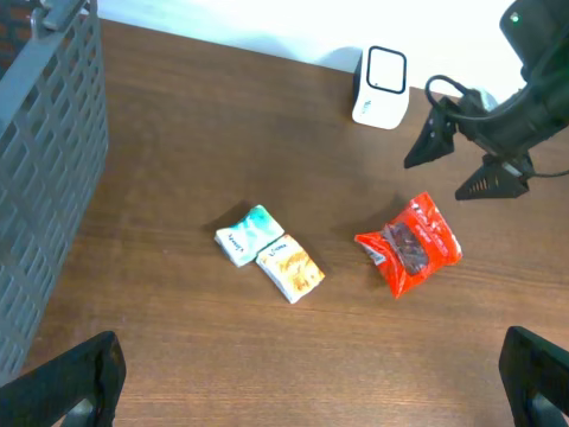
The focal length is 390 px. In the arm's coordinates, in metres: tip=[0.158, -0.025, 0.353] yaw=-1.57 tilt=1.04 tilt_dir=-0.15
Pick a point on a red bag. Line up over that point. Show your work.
Red bag: at (415, 247)
Going straight down, the gripper lands: below the image
Offset right in the image ≈ 0.227 m
Offset up in the image ≈ 0.221 m
Image right, in the arm's axes = (cos(yaw), sin(yaw)) = (cos(-1.57), sin(-1.57)) = (0.001, -1.000)
Image up, in the arm's axes = (-sin(yaw), cos(yaw)) = (1.000, 0.001)
Move = offset right * image right + offset up * image up = 0.227 * (0.001, -1.000) + 0.221 * (1.000, 0.001) = (0.221, -0.227) m
New position = tip + move = (0.158, -0.025) + (0.221, -0.227) = (0.379, -0.252) m
Length of the move = sqrt(0.221^2 + (-0.227)^2) = 0.317 m
Lined up already (within 0.02 m)? 0.317 >= 0.02, so no
